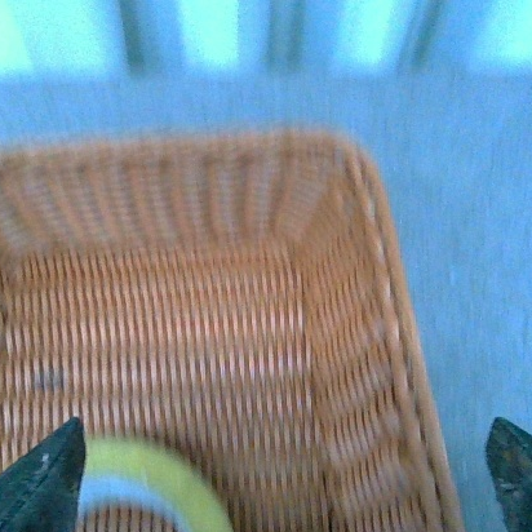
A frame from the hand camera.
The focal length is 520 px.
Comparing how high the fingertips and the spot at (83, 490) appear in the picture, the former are higher.
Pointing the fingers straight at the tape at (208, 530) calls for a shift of 0.7 in left and 3.6 in down.
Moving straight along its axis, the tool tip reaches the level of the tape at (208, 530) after 1.8 in.
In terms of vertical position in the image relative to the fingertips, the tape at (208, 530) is further down.
